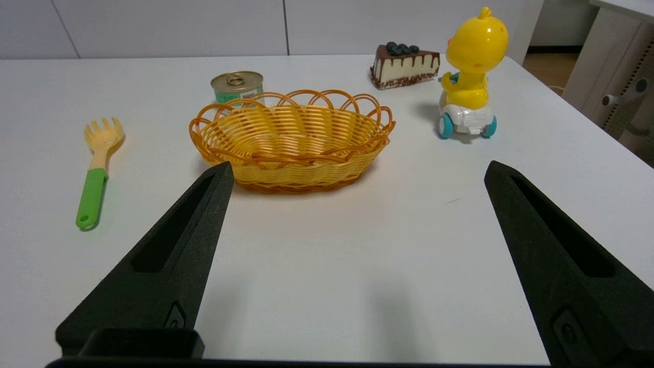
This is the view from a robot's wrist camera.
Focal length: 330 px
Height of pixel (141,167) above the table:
0 millimeters.
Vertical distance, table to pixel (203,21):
62 millimeters.
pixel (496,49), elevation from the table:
98 millimeters.
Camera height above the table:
193 millimeters.
